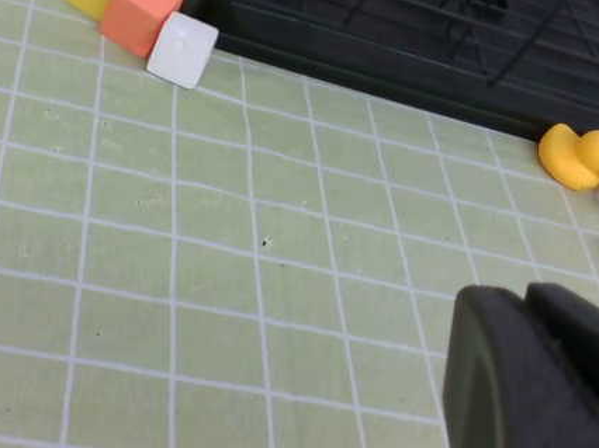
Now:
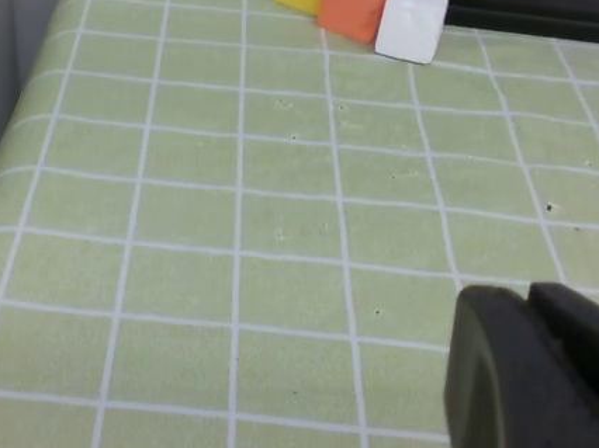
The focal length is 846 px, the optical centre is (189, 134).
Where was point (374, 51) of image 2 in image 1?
[146, 69]
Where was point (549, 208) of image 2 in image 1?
[264, 244]
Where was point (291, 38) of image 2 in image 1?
[71, 43]
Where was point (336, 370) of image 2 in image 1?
[50, 389]
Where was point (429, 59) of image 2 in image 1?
[193, 85]
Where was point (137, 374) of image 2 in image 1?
out of view
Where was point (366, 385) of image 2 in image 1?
[74, 404]
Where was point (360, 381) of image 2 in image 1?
[69, 400]
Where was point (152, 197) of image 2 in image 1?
out of view
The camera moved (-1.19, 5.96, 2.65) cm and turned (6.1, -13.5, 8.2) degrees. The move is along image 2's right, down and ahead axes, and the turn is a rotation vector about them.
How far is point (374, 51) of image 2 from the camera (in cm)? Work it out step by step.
Match in image 1: (146, 69)
Lens distortion: small
Corrected for the turn = (146, 69) rotated by (-6.1, 13.5, -8.2) degrees = (344, 151)
Parallax in y = 151 - 51 = 100 px
Pixels from centre = 151 - 134 = 17 px
Depth = (focal length * move down - pixels from centre * move ahead) / parallax = (846 * 5.96 - 17 * 2.65) / 100 = (5042.16 - 45.05) / 100 = 4997.11 / 100 = 50.0 cm
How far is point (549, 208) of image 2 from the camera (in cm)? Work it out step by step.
Match in image 1: (264, 244)
Lens distortion: small
Corrected for the turn = (264, 244) rotated by (-6.1, 13.5, -8.2) degrees = (500, 318)
Parallax in y = 318 - 208 = 110 px
Pixels from centre = 318 - 134 = 184 px
Depth = (focal length * move down - pixels from centre * move ahead) / parallax = (846 * 5.96 - 184 * 2.65) / 110 = (5042.16 - 487.6) / 110 = 4554.56 / 110 = 41.4 cm
